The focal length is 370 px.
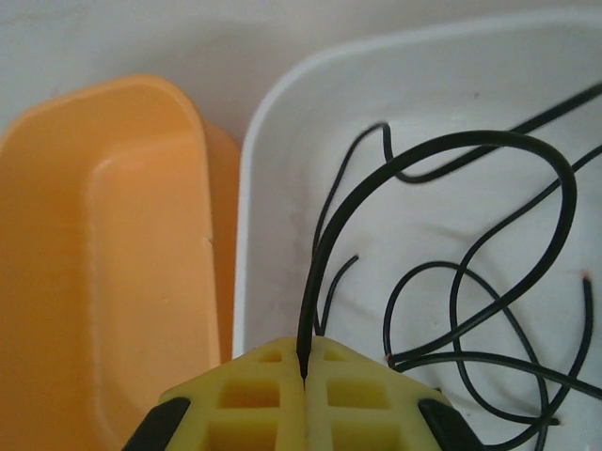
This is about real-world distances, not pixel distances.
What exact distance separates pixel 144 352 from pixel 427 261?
19.6 cm

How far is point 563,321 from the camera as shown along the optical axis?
16.9 cm

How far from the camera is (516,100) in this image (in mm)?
169

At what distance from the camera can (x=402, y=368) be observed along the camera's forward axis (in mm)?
192

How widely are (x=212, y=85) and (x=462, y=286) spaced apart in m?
0.199

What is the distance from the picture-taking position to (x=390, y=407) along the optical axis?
0.062 m

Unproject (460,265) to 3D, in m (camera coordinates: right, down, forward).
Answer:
(0.080, 0.020, 0.183)

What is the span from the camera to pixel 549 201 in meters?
0.173

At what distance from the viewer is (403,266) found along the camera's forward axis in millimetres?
196

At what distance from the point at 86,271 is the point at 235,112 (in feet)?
0.526

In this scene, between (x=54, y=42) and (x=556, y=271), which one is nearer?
(x=556, y=271)

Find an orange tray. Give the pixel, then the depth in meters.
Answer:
[122, 234], 0.264 meters

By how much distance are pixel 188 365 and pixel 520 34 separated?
0.245 meters

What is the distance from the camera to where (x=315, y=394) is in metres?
0.065

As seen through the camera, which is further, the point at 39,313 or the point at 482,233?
the point at 39,313

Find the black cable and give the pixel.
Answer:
(471,137)

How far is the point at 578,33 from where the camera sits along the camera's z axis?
12.5 centimetres

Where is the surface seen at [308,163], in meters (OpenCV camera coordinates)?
(0.005, -0.034, 0.199)
